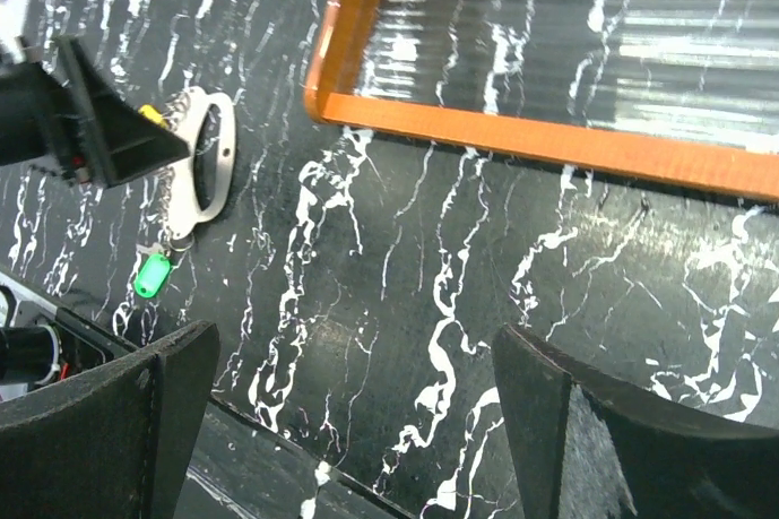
Question: fingertips to the dangling green key at (x=156, y=268) under 60 cm?
Answer: Yep

